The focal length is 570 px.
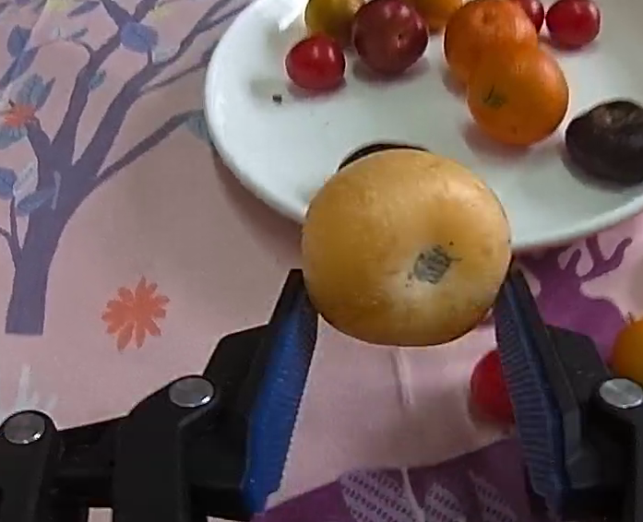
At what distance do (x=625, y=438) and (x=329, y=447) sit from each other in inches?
5.21

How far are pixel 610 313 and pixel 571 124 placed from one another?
0.269ft

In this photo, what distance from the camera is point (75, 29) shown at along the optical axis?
392 mm

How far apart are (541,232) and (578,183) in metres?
0.06

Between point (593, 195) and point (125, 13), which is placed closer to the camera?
point (593, 195)

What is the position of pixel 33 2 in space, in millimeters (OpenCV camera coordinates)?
(-275, -218, 436)

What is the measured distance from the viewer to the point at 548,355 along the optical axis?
0.289 ft

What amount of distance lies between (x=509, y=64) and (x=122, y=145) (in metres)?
0.21

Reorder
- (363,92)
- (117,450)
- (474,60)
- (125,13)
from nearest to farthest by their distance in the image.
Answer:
1. (117,450)
2. (474,60)
3. (363,92)
4. (125,13)

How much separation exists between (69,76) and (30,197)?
111 millimetres

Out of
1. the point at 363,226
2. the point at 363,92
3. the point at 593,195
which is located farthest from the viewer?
the point at 363,92

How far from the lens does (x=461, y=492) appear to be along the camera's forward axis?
0.568 ft

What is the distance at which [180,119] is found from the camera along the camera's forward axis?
302 mm

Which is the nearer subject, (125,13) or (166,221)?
(166,221)

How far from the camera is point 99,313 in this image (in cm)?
23.8

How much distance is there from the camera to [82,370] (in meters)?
0.22

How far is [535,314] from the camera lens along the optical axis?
0.10m

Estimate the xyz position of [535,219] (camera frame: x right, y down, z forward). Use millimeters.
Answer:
(86, -15, 218)

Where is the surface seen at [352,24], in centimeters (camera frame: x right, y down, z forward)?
(1.4, -12.0, 27.1)

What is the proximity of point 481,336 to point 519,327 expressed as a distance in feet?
0.35

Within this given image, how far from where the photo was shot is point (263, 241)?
0.24 metres

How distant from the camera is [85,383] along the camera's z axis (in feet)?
0.72
